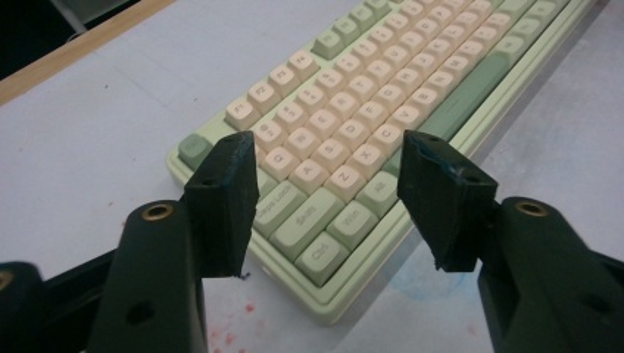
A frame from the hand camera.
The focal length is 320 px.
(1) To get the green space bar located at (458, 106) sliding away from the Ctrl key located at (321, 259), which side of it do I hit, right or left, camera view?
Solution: left
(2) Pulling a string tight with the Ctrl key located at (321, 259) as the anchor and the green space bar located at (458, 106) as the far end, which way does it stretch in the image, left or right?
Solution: right
